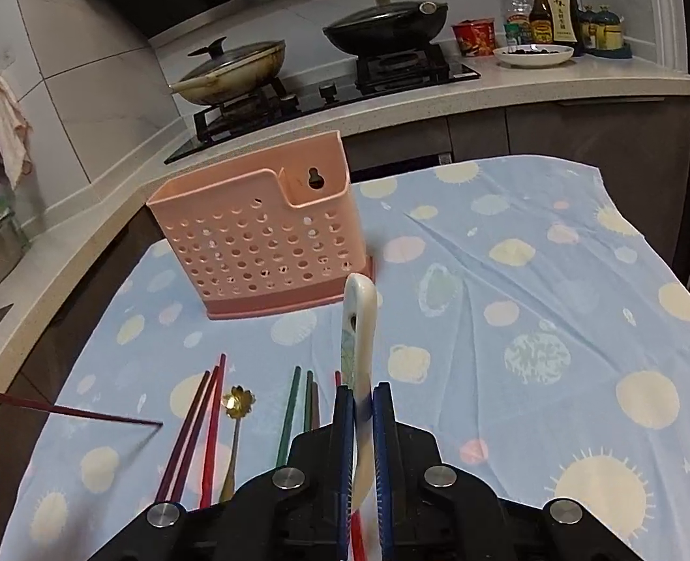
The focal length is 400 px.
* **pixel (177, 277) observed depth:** 51.8 centimetres
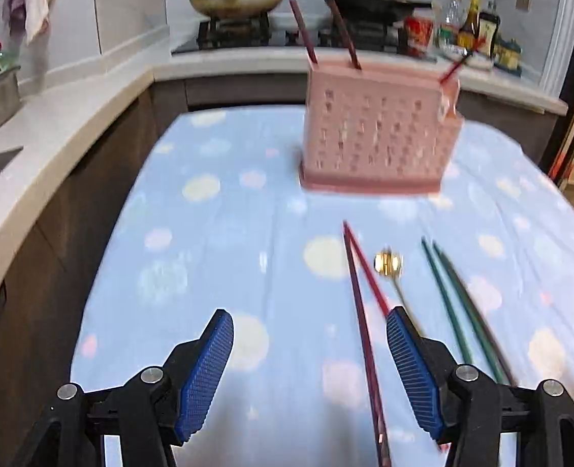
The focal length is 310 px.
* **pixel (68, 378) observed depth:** 33.8 centimetres
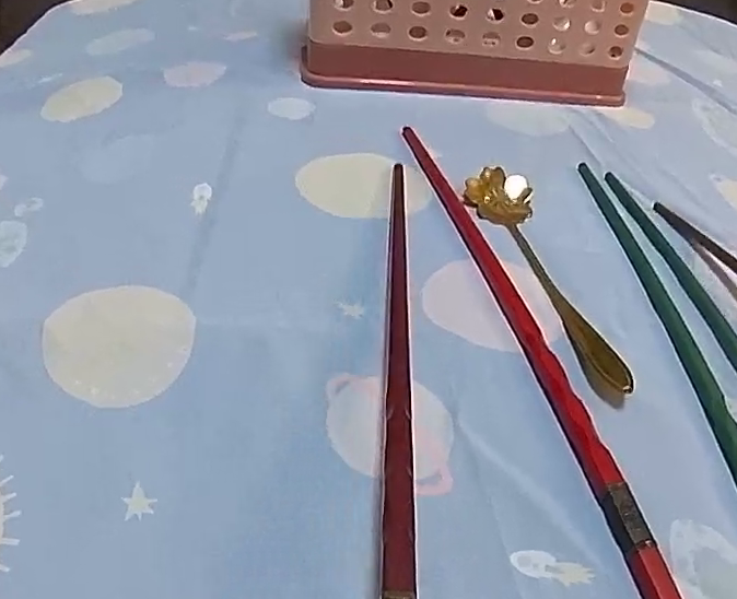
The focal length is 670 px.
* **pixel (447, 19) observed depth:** 32.5 centimetres
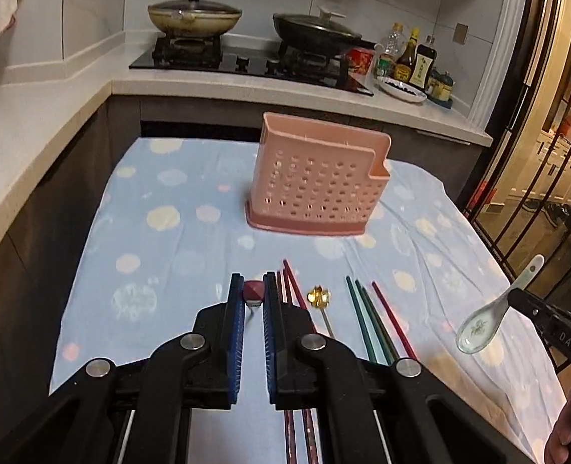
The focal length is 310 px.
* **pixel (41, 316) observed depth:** 39.5 centimetres
